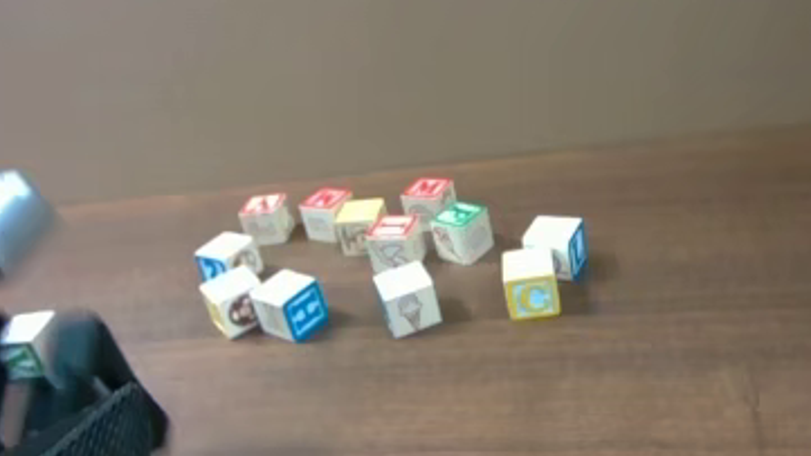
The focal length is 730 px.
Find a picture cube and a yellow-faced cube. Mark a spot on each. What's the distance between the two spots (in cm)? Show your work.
Picture cube: pixel (405, 284), depth ≈ 43.2 cm
Yellow-faced cube: pixel (531, 279), depth ≈ 41.9 cm
Difference in the image plane ≈ 7.4 cm
Depth difference = 43.2 - 41.9 = 1.3 cm
Total distance = sqrt(difference in the image plane^2 + depth difference^2) = sqrt(7.4^2 + 1.3^2) = 7.5 cm
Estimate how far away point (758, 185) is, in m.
0.525
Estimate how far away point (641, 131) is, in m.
0.623
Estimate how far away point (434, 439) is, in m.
0.355
